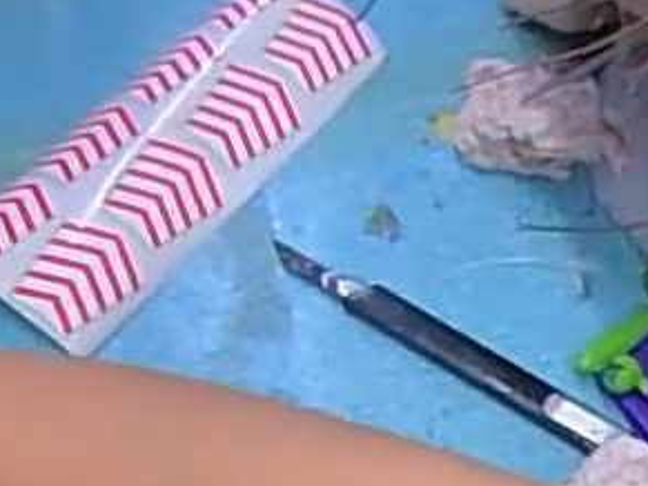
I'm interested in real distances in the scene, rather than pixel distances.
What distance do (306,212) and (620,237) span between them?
0.424 ft

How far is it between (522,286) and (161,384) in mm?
251

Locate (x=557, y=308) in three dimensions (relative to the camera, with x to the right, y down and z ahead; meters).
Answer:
(0.092, 0.026, 0.516)

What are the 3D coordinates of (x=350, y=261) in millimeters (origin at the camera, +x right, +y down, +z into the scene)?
(11, 8, 533)

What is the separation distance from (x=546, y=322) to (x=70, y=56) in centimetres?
25.1

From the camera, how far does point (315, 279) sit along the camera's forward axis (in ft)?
1.73

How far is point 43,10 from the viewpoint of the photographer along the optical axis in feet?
2.04

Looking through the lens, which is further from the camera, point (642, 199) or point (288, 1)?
point (288, 1)

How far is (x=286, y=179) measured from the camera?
563 millimetres

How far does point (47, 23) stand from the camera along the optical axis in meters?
0.61

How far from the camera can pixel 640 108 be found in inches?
21.02

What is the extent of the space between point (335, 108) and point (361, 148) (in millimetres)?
26

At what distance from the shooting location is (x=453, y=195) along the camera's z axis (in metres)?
0.56

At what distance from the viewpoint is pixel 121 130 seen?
0.55m

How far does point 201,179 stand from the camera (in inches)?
21.58

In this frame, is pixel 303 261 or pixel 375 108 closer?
pixel 303 261

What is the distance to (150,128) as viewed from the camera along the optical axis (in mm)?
550

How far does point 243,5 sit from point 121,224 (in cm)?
13.1

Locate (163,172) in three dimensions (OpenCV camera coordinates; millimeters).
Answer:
(-68, -30, 548)

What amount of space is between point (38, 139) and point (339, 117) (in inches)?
5.27
